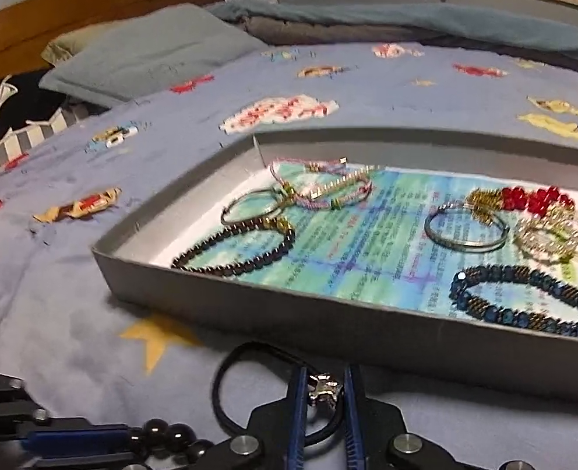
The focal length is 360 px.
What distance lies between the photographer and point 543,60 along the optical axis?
80.2cm

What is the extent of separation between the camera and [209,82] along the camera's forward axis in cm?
77.0

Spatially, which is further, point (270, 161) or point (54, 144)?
point (54, 144)

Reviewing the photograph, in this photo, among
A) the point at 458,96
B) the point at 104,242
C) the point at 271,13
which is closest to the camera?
the point at 104,242

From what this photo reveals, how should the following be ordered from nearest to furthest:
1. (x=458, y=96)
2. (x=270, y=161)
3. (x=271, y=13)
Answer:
(x=270, y=161)
(x=458, y=96)
(x=271, y=13)

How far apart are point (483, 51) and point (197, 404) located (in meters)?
1.187

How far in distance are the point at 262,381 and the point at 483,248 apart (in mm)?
133

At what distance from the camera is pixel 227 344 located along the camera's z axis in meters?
0.157

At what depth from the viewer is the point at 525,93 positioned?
471 millimetres

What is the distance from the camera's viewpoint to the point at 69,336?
19.2cm

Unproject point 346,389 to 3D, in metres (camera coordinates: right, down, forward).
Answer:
(0.017, 0.047, 0.103)

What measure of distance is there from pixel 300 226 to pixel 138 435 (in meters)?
0.152

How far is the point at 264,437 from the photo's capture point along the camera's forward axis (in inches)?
3.10

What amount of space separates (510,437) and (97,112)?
101.8 cm

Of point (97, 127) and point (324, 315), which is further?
point (97, 127)

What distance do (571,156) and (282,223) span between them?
0.708ft

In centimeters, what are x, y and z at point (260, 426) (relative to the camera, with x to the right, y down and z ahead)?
(-0.8, 4.9, 8.3)

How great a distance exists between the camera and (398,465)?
6.6 centimetres

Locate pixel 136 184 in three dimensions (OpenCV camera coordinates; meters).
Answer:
(-0.171, -0.061, 0.377)

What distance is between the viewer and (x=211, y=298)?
0.481ft

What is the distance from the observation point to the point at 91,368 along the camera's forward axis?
6.70 inches

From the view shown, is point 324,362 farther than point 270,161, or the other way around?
point 270,161

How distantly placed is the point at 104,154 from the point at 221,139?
22.2 cm
